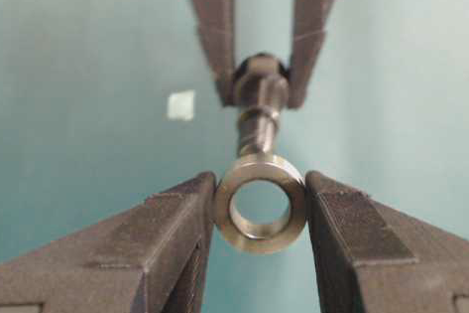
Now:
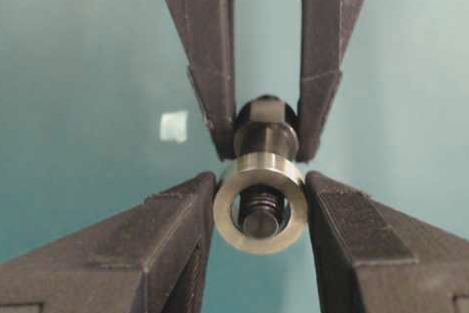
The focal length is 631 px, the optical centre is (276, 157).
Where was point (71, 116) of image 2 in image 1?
[86, 95]
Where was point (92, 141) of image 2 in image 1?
[106, 118]
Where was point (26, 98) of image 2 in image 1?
[44, 79]
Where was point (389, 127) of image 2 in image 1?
[381, 107]
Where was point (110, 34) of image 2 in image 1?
[122, 21]
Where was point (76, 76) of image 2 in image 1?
[91, 58]
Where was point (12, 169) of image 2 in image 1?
[32, 143]
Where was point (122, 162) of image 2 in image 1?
[133, 137]
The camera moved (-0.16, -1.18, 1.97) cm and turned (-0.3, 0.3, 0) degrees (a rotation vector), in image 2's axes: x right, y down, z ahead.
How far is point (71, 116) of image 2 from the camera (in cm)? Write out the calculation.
Same point in image 1: (86, 95)
Lens distortion: small
Corrected for the turn = (86, 95) rotated by (0.3, -0.3, 0) degrees = (82, 92)
Disparity in y = 92 − 116 = -24 px
Pixels from centre = 92 − 157 = -65 px
Depth = (focal length × move down − pixels from centre × move ahead) / disparity = (631 × (-1.18) − (-65) × 1.97) / (-24) = (-744.58 − (-128.05)) / (-24) = -616.53 / (-24) = 25.7 cm
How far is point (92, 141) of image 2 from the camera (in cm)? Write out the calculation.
Same point in image 1: (106, 118)
Lens distortion: small
Corrected for the turn = (106, 118) rotated by (0.3, -0.3, 0) degrees = (102, 115)
Disparity in y = 115 − 141 = -26 px
Pixels from centre = 115 − 157 = -42 px
Depth = (focal length × move down − pixels from centre × move ahead) / disparity = (631 × (-1.18) − (-42) × 1.97) / (-26) = (-744.58 − (-82.74)) / (-26) = -661.84 / (-26) = 25.5 cm
